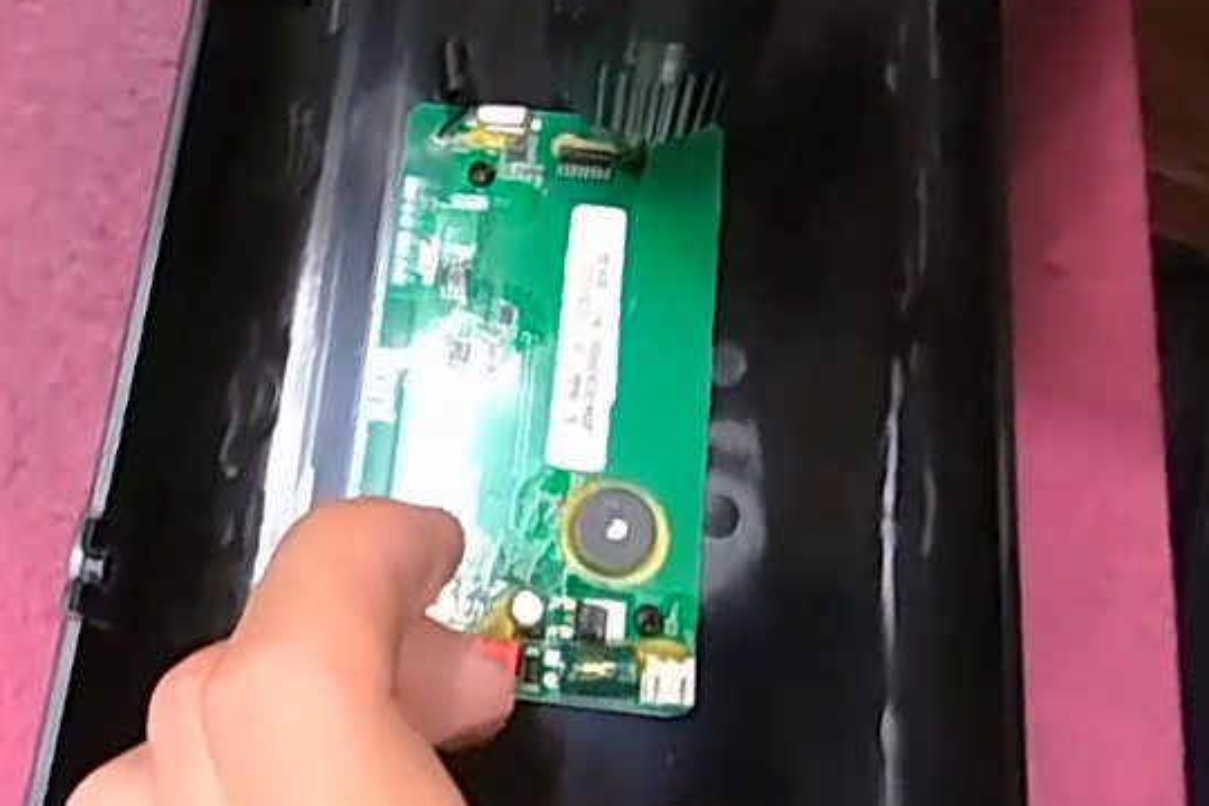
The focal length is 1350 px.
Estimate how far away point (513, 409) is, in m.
0.235
